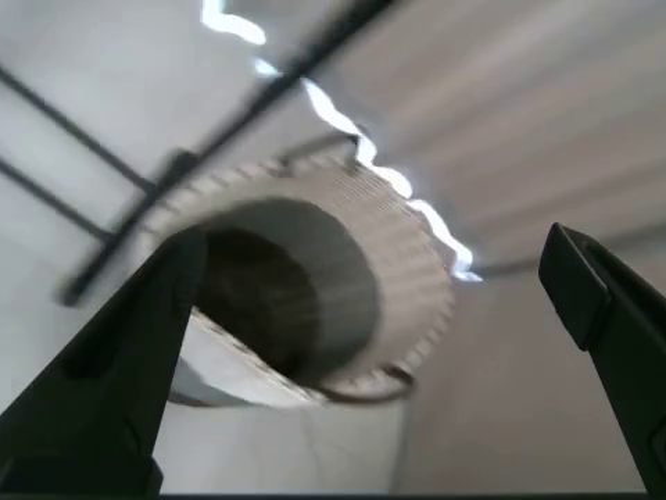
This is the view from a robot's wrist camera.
### Need to know the nearer one: the spot at (354, 295) or the spot at (233, 86).
the spot at (354, 295)

### Depth reading at the spot at (518, 103)?
around 46.9 inches

### From this vantage point, how far off is the spot at (643, 122)?
around 44.1 inches

### Is the spot at (386, 65) out past 83 inches from the camera?
no

### Determine whether the spot at (74, 79) is located at a distance greater than 20 inches from the camera.
yes

### From where this photo was taken, how far away is the spot at (193, 29)?
around 44.5 inches

